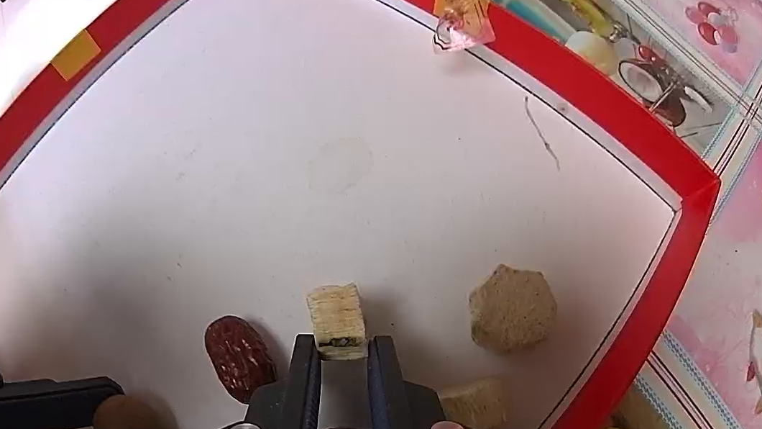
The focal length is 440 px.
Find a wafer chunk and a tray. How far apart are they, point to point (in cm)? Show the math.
Wafer chunk: pixel (335, 318), depth ≈ 11.7 cm
Tray: pixel (607, 85), depth ≈ 13.0 cm
Offset in the image plane ≈ 12.2 cm
Depth offset = 13.0 - 11.7 = 1.3 cm
Distance = √(offset in the image plane² + depth offset²) = √(12.2² + 1.3²) = 12.3 cm
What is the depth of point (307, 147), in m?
0.164
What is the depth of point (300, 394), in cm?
9.1
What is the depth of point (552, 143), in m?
0.152
